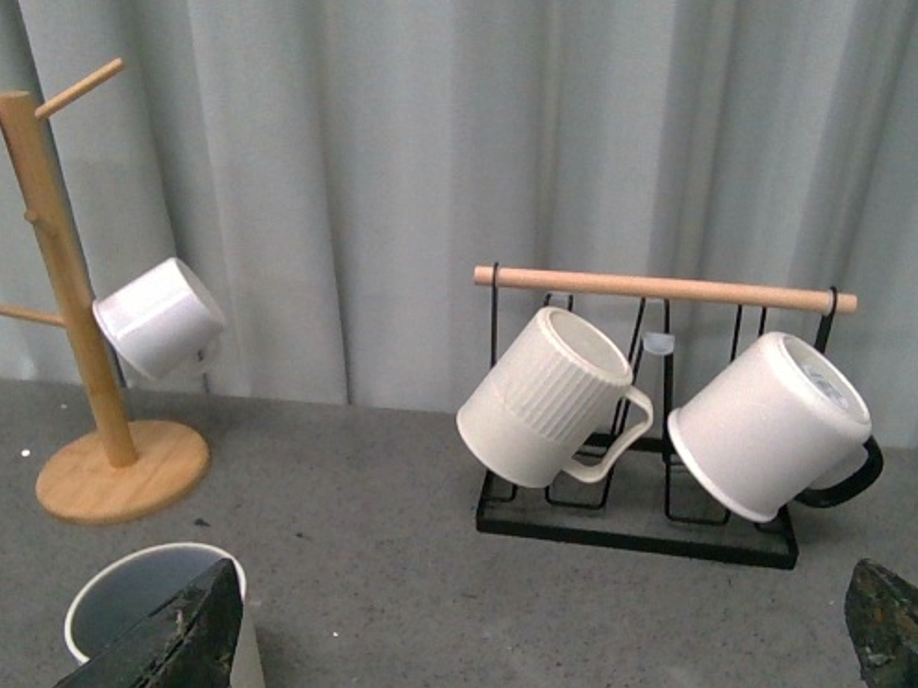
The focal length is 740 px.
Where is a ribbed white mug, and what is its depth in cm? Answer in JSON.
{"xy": [546, 403], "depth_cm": 45.9}
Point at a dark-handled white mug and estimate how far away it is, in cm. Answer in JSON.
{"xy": [768, 429], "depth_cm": 43.1}
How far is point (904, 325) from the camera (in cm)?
60.8
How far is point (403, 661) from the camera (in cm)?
44.2
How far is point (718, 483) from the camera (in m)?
0.45
